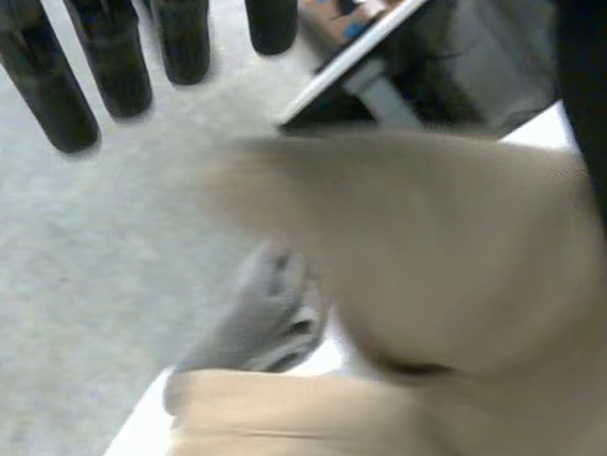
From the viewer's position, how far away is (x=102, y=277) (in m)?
0.923

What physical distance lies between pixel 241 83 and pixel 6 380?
3.888 ft

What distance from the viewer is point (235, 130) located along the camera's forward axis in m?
1.532

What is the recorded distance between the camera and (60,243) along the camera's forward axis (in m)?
0.896

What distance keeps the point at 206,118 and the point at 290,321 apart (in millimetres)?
1016

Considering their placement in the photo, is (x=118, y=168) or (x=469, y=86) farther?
(x=469, y=86)

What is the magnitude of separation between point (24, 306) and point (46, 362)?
0.086m

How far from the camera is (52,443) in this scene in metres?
0.710

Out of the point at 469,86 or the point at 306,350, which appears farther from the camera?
the point at 469,86

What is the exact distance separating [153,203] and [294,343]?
0.678 m

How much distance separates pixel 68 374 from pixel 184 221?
445 mm

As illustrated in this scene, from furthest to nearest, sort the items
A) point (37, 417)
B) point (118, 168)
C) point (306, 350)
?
point (118, 168), point (37, 417), point (306, 350)

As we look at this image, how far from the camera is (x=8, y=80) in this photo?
3.275 feet

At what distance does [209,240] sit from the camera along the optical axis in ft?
3.908

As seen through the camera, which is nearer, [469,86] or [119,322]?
[119,322]

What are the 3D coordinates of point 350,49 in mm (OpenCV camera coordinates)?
(130, -496, 1650)

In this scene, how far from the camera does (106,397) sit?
806 millimetres

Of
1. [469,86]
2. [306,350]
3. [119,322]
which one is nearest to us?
[306,350]

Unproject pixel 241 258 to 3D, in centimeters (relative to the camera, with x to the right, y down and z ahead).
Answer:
(-13.4, 6.6, 124.2)

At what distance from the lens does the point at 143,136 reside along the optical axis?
3.966 ft

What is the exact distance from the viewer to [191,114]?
1.404 metres

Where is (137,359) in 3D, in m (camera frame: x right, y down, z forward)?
(-0.261, 0.207, 0.887)

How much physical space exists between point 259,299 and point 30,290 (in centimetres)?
45.8
